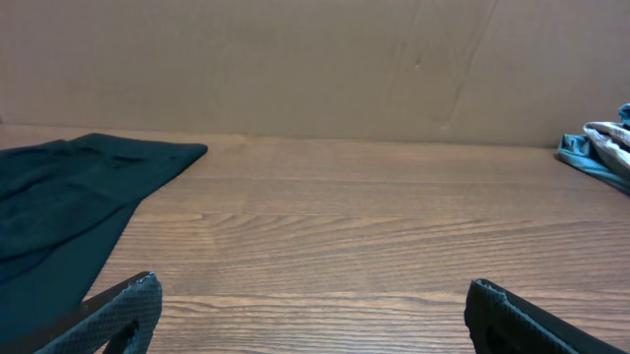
Horizontal alignment with the black garment at <77, 182> requires moving which way, left or right?
Left
Depth reading at the black garment at <77, 182>? Use inches.
About 15.9 inches
